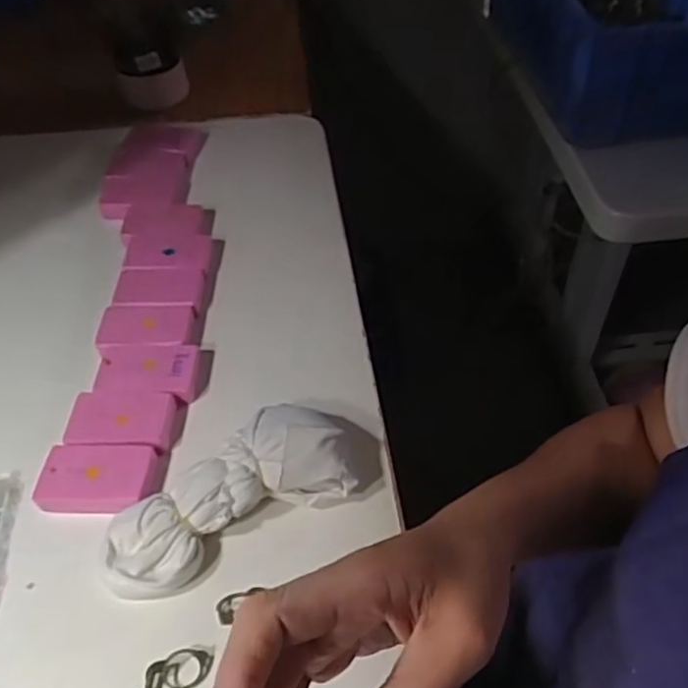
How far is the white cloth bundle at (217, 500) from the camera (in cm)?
42.2
